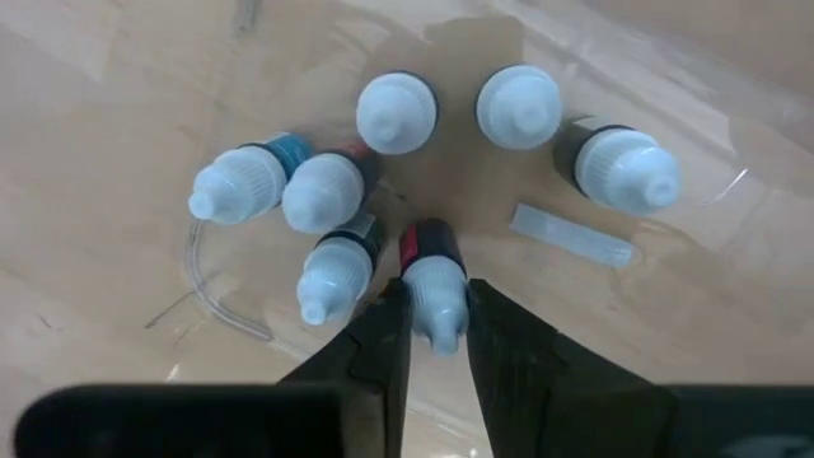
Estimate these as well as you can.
Can you estimate how wide the cap at (397, 107) actually is? Answer in centimeters.
1.8 centimetres.
Please tell me the depth of the bottle at (238, 185) as seen from the camera. Answer in centimeters.
9.6 centimetres.
What's the as-the-crow-flies distance from the cap at (397, 107) to the bottle at (238, 185)? Answer in centimeters.
4.2 centimetres.
